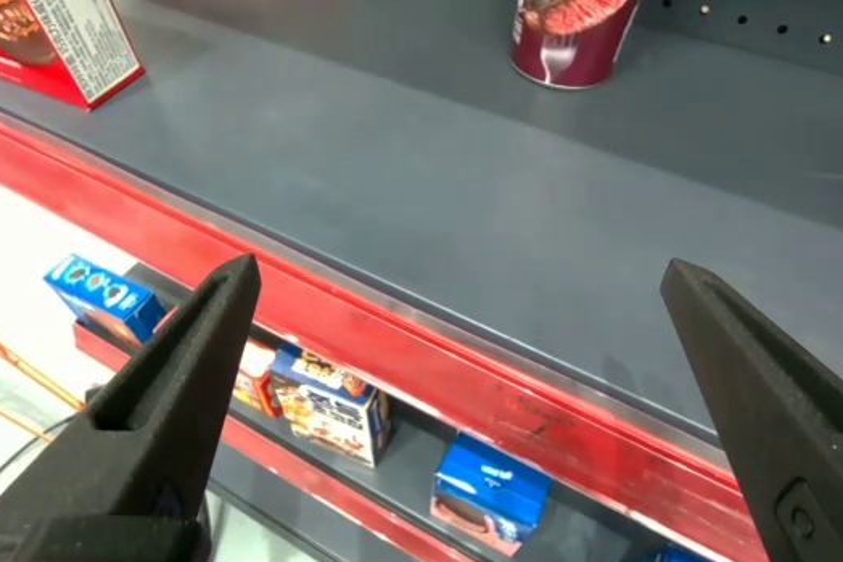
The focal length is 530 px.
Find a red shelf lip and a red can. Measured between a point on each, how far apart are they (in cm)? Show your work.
Red shelf lip: at (620, 456), depth ≈ 24.2 cm
Red can: at (570, 31), depth ≈ 32.5 cm
Gap in the image plane ≈ 23.8 cm
Depth gap = 32.5 - 24.2 = 8.3 cm
Total distance = sqrt(gap in the image plane^2 + depth gap^2) = sqrt(23.8^2 + 8.3^2) = 25.2 cm
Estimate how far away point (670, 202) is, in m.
0.31
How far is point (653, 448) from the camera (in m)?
0.23
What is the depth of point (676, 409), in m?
0.23
